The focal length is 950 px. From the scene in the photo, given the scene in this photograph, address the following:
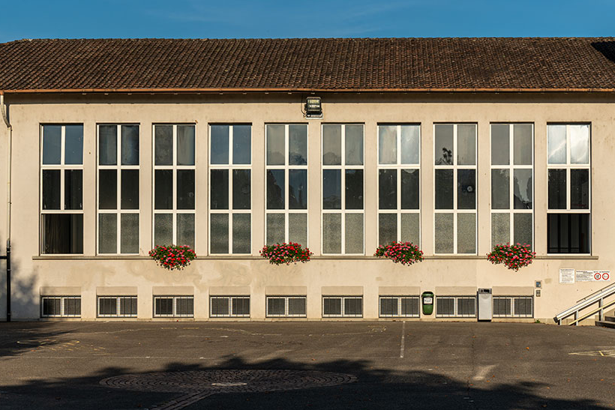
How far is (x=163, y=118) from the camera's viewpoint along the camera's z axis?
28.0m

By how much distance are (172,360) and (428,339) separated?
21.7ft

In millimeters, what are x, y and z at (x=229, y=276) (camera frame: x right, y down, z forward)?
(-2282, 2096, 27764)

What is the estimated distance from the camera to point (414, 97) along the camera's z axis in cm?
2762

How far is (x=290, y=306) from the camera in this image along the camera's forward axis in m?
27.7

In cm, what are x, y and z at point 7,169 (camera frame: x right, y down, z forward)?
(-883, -104, 2801)

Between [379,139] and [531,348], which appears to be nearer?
[531,348]

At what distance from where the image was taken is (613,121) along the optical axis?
27280 mm

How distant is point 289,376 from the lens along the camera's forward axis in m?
14.7

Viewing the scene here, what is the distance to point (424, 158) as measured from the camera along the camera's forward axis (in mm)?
27698

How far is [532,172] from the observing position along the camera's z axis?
27639 mm

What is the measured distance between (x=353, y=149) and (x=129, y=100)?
22.1ft

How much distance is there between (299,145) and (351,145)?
4.99ft

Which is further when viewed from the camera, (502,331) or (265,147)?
(265,147)

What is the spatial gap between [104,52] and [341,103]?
8916 millimetres

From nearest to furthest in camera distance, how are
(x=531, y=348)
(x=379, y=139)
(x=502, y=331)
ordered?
(x=531, y=348), (x=502, y=331), (x=379, y=139)

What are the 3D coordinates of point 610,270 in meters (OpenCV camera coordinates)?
(8.63, 1.85, 27.16)

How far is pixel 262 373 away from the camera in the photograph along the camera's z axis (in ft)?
49.8

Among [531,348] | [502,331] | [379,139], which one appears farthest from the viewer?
[379,139]

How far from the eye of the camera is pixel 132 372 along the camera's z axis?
15.3 m

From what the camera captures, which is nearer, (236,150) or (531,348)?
(531,348)

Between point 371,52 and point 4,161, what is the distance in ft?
39.6

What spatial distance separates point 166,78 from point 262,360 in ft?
44.0
